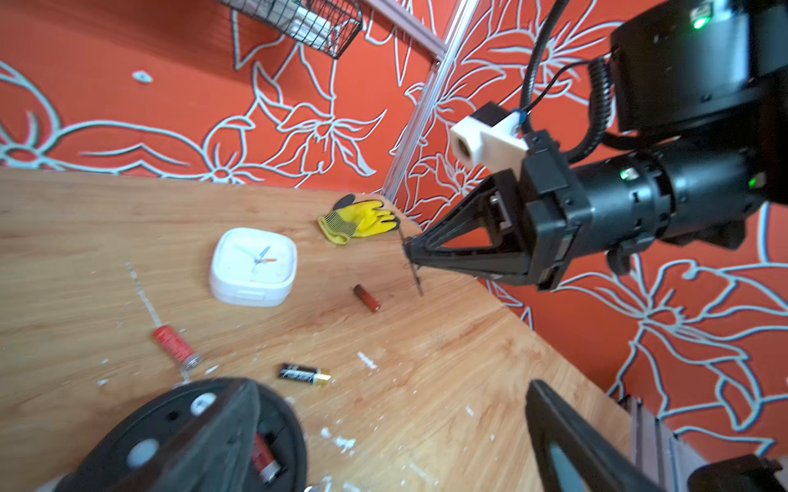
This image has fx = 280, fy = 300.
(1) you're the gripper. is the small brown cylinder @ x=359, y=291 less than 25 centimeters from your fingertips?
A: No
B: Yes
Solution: A
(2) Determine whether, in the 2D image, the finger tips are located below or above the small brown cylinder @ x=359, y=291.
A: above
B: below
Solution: B
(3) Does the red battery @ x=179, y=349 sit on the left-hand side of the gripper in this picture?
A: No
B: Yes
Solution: B
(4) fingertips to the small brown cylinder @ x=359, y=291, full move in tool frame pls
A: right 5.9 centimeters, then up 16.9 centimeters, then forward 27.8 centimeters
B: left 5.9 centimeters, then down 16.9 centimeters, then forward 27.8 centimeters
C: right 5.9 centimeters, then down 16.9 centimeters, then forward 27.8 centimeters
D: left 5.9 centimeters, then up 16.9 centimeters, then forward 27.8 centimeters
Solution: B
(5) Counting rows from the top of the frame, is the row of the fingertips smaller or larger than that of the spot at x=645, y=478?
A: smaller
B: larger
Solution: A
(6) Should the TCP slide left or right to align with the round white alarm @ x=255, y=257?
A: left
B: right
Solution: A
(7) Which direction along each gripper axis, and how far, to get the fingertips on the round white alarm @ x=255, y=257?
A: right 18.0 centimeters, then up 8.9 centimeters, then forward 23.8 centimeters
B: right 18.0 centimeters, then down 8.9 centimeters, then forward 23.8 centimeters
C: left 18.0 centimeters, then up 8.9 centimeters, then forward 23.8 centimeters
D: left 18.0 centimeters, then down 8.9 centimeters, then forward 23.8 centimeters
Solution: D
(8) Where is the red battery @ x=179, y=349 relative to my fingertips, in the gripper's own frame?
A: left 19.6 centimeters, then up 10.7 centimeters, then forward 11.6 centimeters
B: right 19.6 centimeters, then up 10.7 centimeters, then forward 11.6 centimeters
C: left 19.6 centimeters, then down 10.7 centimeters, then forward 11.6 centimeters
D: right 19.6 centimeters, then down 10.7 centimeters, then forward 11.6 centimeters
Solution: C
